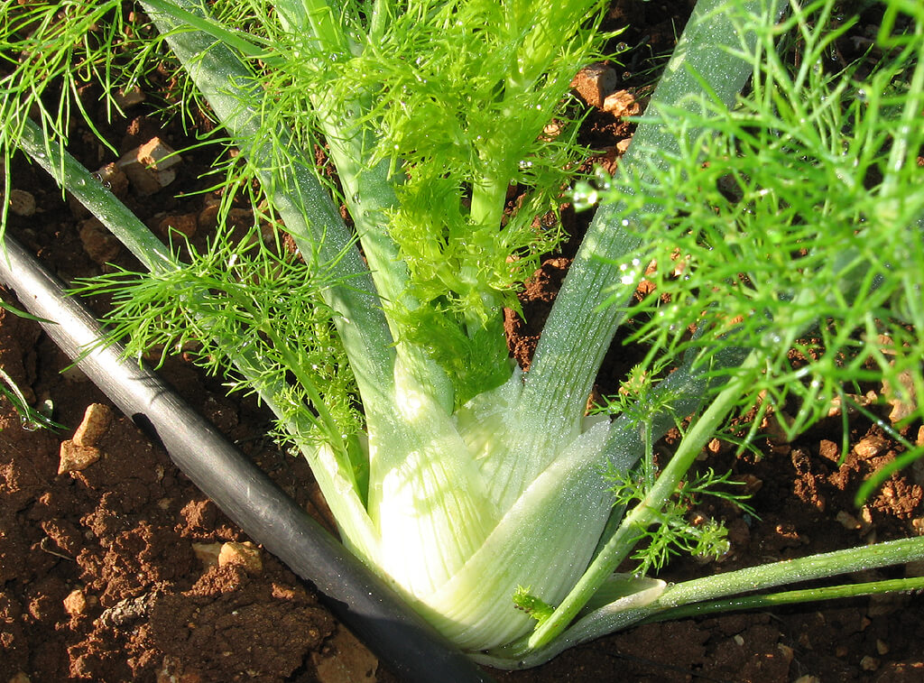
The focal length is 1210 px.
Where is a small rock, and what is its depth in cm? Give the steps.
Position in the image: (150, 166)
Edges: (127, 176), (177, 154)
Span in the image = √((177 − 127)² + (176 − 154)²) = 55 px
True span ≈ 2.0 cm
Depth = focal length × true span ÷ span in the image = 1210 × 2.0 ÷ 55 = 44.0 cm
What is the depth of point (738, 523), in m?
0.398
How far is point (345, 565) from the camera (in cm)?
37.6
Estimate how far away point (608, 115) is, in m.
0.455
